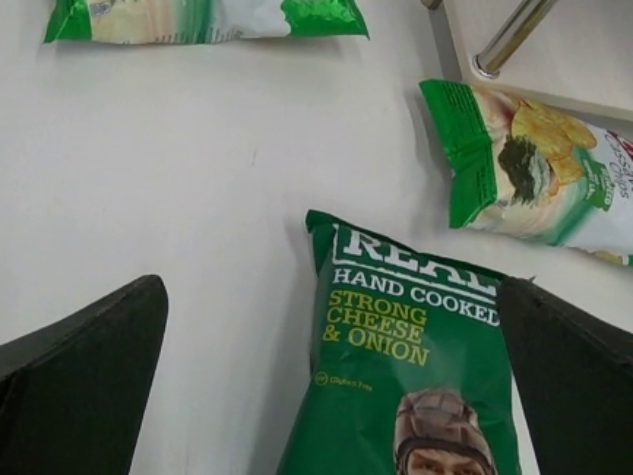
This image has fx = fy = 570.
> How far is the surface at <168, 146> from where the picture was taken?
roughly 46.8 cm
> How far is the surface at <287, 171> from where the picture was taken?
roughly 49.4 cm
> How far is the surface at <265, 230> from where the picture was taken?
roughly 46.2 cm
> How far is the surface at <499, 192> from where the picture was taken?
roughly 45.2 cm
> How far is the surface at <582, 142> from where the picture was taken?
roughly 51.0 cm
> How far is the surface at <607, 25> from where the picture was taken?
roughly 65.0 cm
